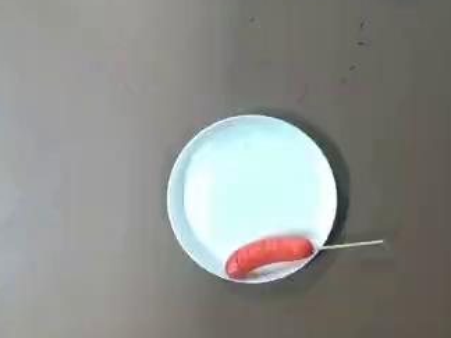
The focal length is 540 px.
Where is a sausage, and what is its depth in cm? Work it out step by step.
Position in the image: (288, 246)
Endpoints: (226, 266), (308, 240)
Size in pixels = sqrt((308 - 226)^2 + (266 - 240)^2) = 86 px
True size: about 9.3 cm
Depth = focal length * true size / size in pixels = 540 * 9.3 / 86 = 58.4 cm
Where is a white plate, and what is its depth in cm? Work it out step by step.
Position in the image: (252, 177)
Endpoints: (170, 223), (326, 161)
Size in pixels = sqrt((326 - 170)^2 + (223 - 161)^2) = 168 px
True size: about 18.4 cm
Depth = focal length * true size / size in pixels = 540 * 18.4 / 168 = 59.1 cm
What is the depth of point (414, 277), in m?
0.605
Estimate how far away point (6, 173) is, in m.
0.614
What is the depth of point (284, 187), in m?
0.596
